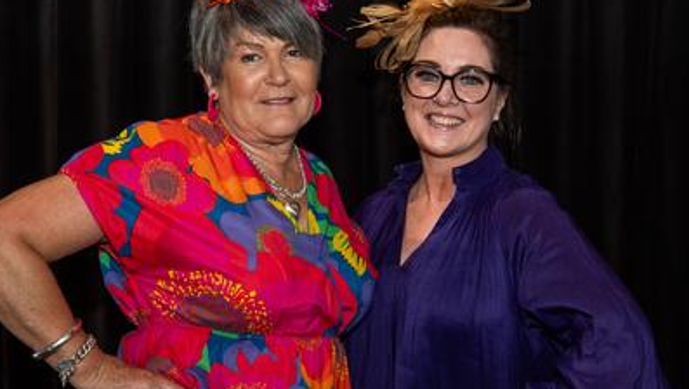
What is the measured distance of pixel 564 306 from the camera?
158 centimetres

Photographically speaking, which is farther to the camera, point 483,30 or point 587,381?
point 483,30

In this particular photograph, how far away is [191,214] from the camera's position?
5.36 feet

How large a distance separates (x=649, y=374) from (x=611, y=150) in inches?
47.7

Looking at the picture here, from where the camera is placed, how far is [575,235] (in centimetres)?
167

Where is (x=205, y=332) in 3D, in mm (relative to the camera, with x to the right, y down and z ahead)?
(-253, 252, 1699)

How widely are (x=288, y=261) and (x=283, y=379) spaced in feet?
0.71

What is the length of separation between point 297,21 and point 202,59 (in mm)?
206

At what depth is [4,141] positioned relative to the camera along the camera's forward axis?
2564 mm

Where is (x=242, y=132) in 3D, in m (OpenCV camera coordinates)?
(-0.20, -0.12, 1.81)

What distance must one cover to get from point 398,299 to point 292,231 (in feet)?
0.80

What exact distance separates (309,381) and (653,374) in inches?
23.7

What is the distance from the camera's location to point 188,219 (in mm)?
1631

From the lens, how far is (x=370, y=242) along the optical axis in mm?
1957

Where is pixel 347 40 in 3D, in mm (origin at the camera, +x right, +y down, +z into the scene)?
(10, -431, 2607)

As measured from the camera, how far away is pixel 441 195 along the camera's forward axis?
1907 millimetres

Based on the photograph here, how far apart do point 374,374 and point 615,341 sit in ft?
1.57

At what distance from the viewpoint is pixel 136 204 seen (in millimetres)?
1616

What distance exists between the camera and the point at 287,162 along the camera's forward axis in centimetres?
189
